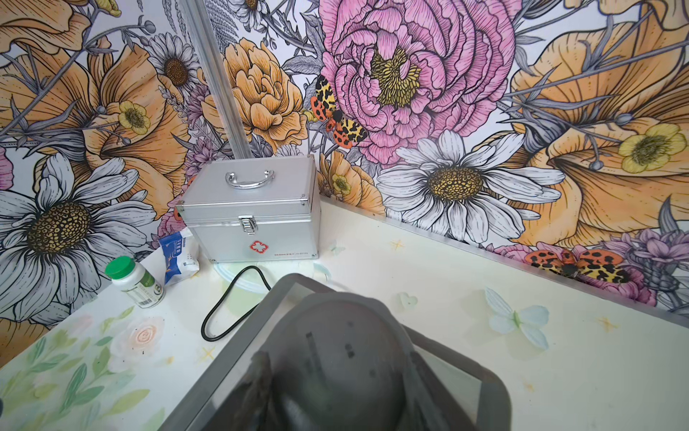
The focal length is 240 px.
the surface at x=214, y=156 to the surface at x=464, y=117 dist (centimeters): 63
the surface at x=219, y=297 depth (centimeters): 50
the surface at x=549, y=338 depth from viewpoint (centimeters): 42
